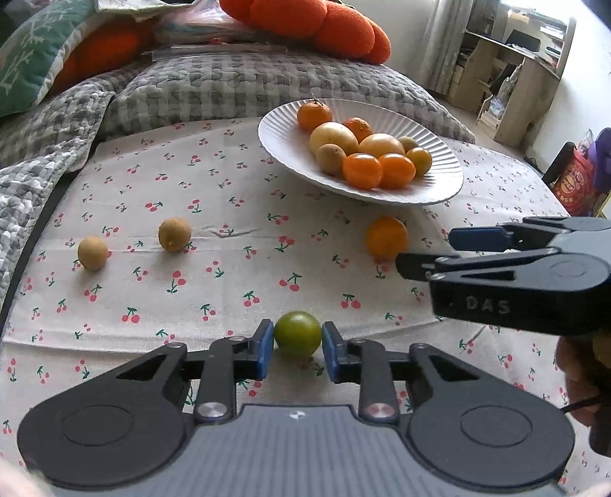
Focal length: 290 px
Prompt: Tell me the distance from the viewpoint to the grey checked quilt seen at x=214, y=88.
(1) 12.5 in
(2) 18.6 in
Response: (1)

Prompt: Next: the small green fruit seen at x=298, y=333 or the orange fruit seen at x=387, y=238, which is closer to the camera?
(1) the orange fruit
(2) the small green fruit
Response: (2)

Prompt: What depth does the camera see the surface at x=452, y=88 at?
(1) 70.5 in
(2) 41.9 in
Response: (1)

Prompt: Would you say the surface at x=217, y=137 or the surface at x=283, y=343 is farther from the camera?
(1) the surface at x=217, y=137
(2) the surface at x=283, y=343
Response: (1)

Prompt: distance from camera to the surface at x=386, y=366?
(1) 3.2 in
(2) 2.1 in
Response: (1)

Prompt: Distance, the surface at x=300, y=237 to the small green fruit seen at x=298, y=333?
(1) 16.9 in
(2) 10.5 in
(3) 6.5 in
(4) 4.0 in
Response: (4)

